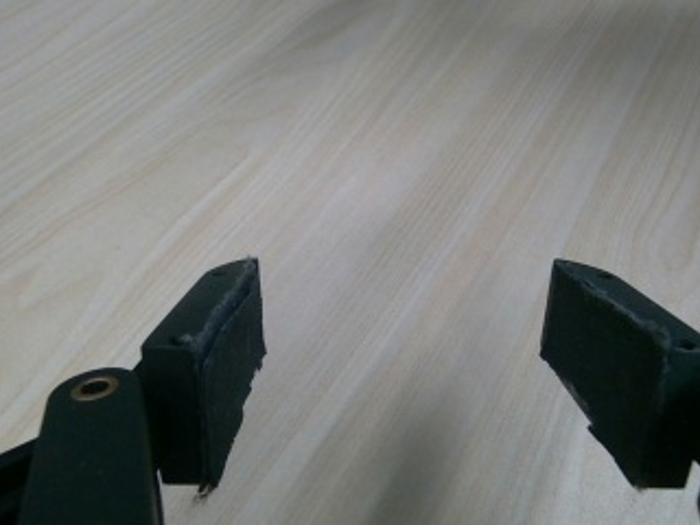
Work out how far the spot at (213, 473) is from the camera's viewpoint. approximately 2.8 inches
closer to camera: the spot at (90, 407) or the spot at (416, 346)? the spot at (90, 407)
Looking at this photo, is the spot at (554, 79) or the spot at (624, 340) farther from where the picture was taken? the spot at (554, 79)
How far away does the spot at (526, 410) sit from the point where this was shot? approximately 5.4 inches
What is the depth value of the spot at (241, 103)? approximately 8.3 inches
